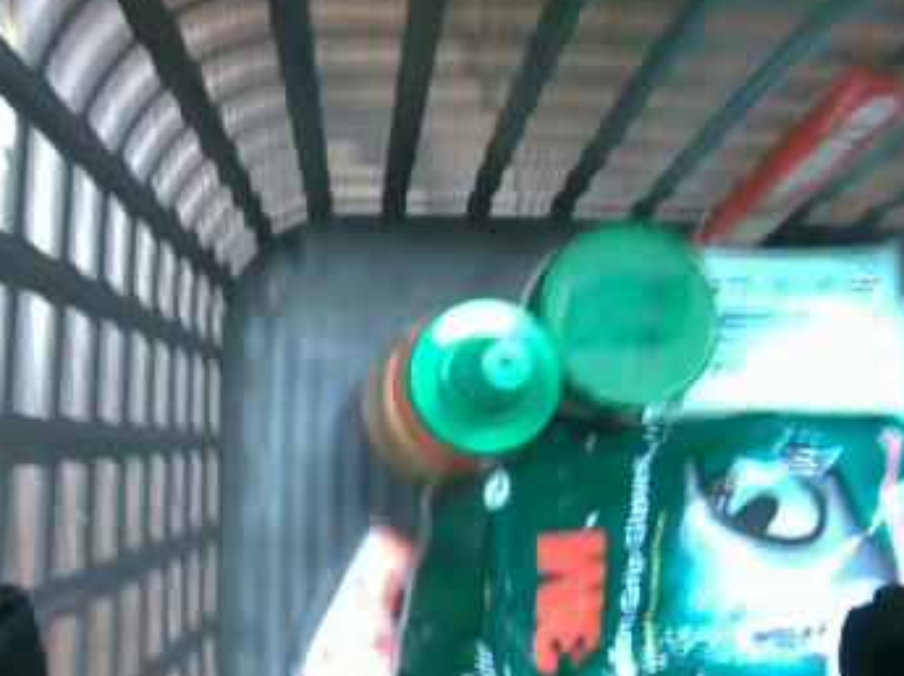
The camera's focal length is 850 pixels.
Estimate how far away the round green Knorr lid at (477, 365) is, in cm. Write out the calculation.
Real span ≈ 4.7 cm
Edges: (451, 311), (517, 444)
Span in pixels = √((517 - 451)² + (444 - 311)²) = 148 px
Distance from the camera = focal length · real span / span in pixels = 850 · 4.7 / 148 = 27.0 cm
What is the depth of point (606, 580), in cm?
34.1
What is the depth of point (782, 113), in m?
0.284
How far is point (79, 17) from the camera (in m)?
0.182
